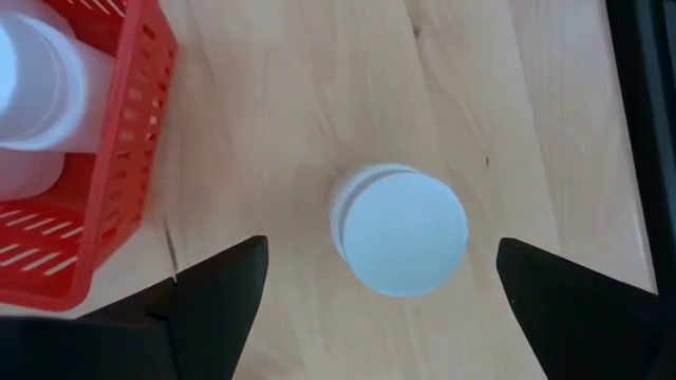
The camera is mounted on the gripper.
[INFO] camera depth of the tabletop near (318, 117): 16.7 centimeters
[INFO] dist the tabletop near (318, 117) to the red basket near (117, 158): 8.7 centimeters
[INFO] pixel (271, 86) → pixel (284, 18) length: 3.2 centimeters
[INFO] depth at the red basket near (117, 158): 11.5 centimeters
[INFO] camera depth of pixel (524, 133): 17.7 centimeters
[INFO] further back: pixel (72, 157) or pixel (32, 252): pixel (72, 157)
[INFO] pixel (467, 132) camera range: 17.4 centimeters
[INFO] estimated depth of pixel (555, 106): 17.7 centimeters
